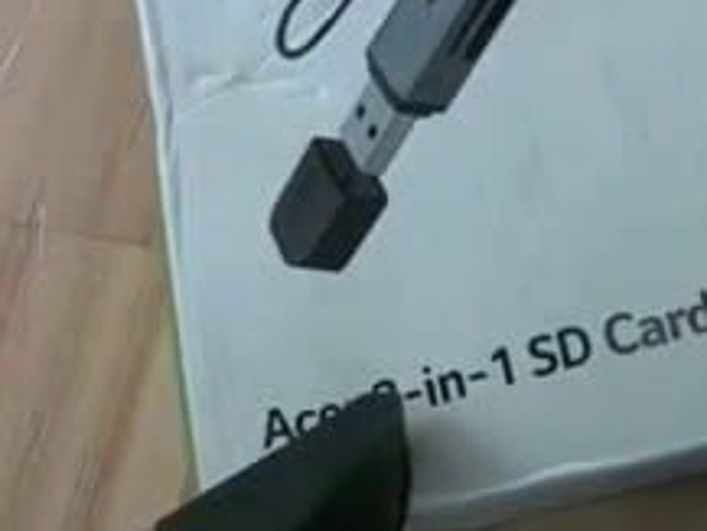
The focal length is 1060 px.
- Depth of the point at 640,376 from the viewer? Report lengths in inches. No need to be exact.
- ~4 in.
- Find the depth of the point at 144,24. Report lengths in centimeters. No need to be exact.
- ~12 cm.
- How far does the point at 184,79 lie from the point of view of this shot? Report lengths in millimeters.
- ~118 mm.
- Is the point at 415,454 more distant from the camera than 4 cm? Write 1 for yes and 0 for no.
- 1
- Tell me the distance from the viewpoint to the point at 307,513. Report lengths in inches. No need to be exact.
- ~3 in.
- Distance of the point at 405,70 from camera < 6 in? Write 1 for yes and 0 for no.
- 1
